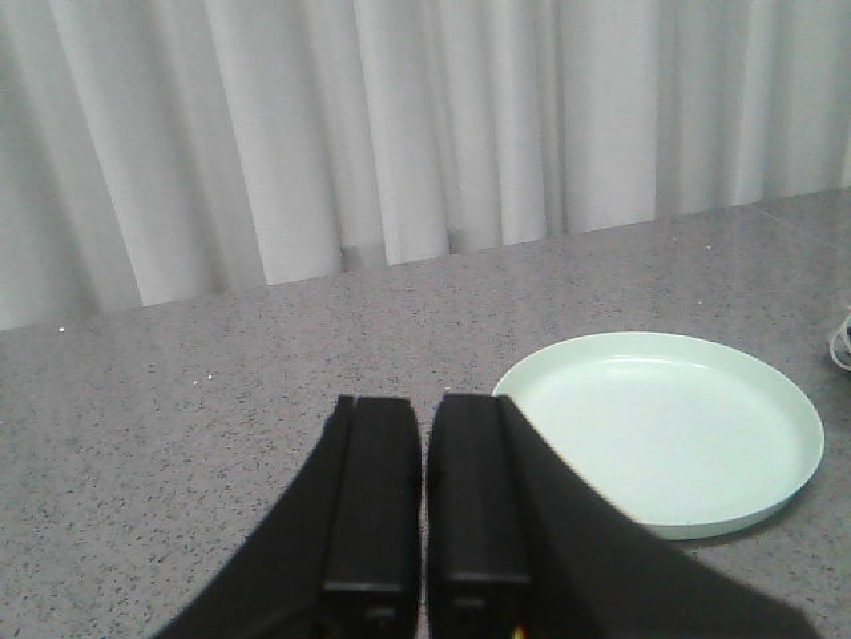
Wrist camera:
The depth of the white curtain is 0.657 meters.
